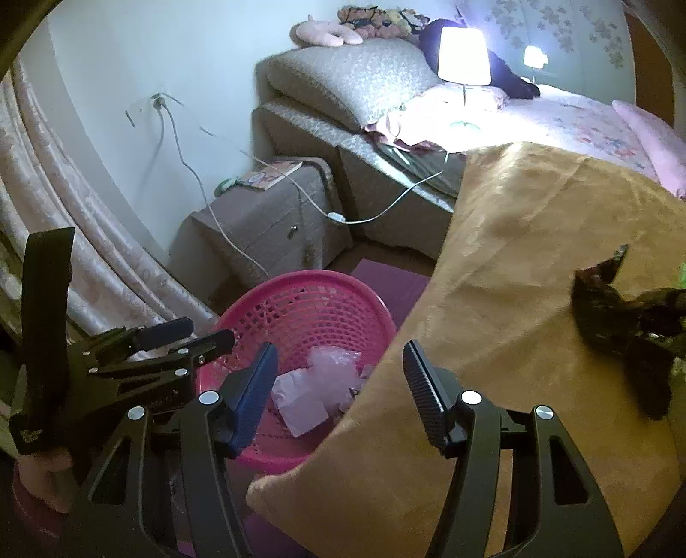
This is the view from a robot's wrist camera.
Input: Is the spot at [280, 382] farther from the camera than the spot at [337, 264], or is it the other way around?
Output: The spot at [337, 264]
Input: camera to the spot at [471, 316] distance pls
(in cm)
Output: Around 14.0 centimeters
Input: Find the depth of the spot at [136, 332]. (in cm)
Output: Around 16.1 centimeters
